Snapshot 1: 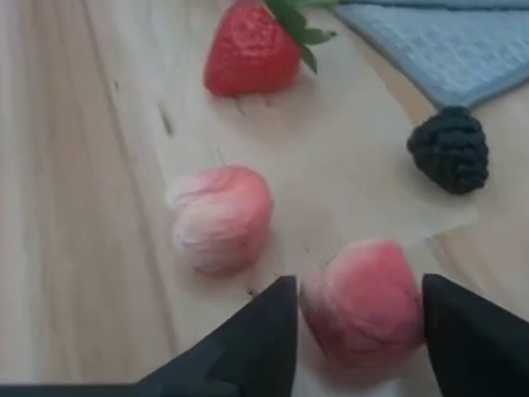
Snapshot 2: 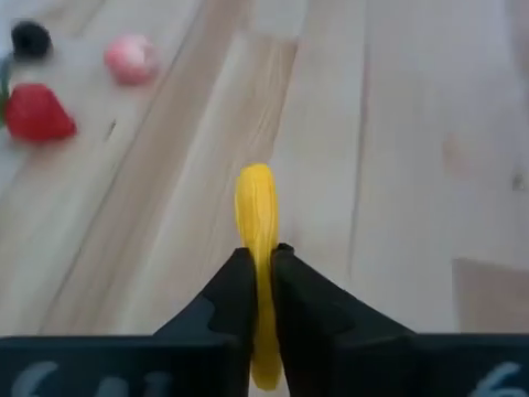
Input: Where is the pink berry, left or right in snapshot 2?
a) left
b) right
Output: a)
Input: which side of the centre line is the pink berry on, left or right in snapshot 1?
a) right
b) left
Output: a)
